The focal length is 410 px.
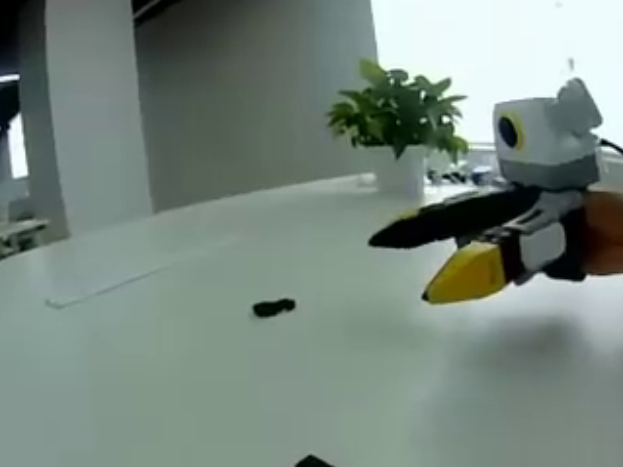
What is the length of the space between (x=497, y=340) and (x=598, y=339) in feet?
0.269

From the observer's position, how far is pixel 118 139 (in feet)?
9.202

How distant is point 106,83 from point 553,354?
317.2 centimetres

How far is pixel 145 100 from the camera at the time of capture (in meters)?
3.664

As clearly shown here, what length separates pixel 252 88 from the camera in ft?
9.798

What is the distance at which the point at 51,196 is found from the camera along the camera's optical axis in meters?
2.579

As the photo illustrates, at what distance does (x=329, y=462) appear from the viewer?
15.2 cm

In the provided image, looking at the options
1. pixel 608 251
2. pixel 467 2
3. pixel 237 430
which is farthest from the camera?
pixel 467 2

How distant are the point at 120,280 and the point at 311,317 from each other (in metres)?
0.272

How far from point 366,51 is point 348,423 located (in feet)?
8.659

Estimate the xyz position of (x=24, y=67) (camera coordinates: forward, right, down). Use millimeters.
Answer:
(2464, -2119, -1418)

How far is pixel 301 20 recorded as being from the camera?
2.638 m

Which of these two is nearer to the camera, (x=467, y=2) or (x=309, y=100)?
(x=467, y=2)

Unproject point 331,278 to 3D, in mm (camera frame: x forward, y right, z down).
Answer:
(396, 19, 43)

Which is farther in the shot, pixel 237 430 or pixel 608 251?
pixel 608 251

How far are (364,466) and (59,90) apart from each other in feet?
9.913

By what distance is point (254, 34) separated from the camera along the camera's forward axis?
9.392ft

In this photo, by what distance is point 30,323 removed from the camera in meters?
0.338

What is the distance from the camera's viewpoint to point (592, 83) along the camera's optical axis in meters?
1.830

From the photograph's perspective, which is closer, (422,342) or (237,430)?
(237,430)

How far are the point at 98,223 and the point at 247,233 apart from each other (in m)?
2.522

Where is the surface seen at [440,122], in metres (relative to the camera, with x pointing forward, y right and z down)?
(1.020, 0.334, -0.298)

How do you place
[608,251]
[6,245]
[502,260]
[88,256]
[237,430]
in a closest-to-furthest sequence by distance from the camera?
1. [237,430]
2. [502,260]
3. [608,251]
4. [88,256]
5. [6,245]
